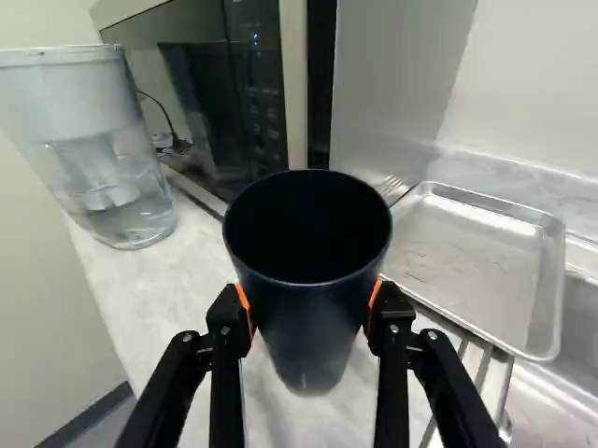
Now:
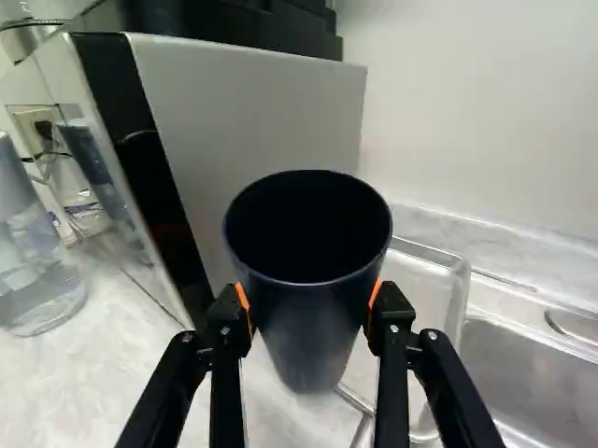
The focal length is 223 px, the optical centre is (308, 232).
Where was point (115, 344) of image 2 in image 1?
[209, 262]
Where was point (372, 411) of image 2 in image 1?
[478, 335]
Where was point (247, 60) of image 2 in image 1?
out of view
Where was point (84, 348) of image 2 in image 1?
[182, 262]
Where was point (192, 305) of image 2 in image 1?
hidden
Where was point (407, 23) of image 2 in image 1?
out of view
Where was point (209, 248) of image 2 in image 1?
[335, 154]
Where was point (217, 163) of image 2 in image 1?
[361, 55]
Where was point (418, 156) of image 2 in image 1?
[517, 100]
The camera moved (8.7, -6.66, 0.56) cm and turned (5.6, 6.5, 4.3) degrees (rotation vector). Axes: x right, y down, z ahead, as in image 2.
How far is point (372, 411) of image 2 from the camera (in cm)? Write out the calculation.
In image 1: (478, 335)
Lens distortion: small
With the camera's turn undone = (478, 335) rotated by (-5.6, -6.5, -4.3) degrees = (455, 341)
Disparity in x = 455 - 372 = 83 px
Pixels from centre = 455 - 308 = 147 px
Depth = (focal length * move right - pixels from centre * move ahead) / disparity = (223 * 8.7 - 147 * 0.56) / 83 = (1940.1 - 82.32) / 83 = 1857.78 / 83 = 22.4 cm
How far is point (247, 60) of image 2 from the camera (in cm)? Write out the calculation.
In image 1: out of view, so can't triangulate
Depth ≈ 17.9 cm
